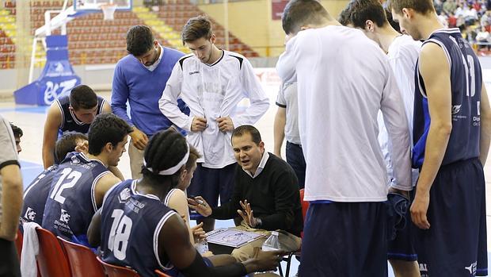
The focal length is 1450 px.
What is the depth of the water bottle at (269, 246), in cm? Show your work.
Endpoints: (275, 231), (269, 272)
Physical size ≈ 23.0 cm
Size in the image = √((275 − 269)² + (272 − 231)²) = 41 px
Depth = focal length × physical size / size in the image = 1450 × 23.0 / 41 = 813.4 cm
